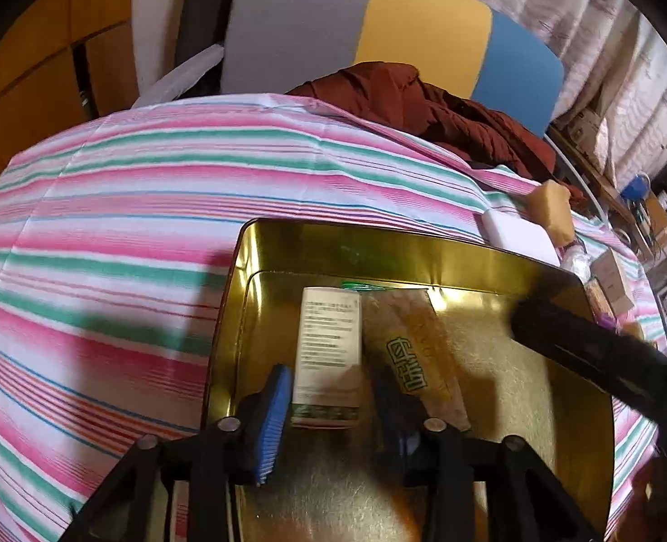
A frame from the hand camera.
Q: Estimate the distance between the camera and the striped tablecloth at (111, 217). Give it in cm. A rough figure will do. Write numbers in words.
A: eighteen centimetres
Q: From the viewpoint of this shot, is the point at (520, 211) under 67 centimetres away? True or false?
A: true
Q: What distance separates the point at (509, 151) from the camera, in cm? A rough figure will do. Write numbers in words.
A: forty-two centimetres
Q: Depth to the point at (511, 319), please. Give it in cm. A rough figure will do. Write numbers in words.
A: nineteen centimetres
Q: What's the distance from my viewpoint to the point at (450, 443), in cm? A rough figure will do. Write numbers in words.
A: six centimetres
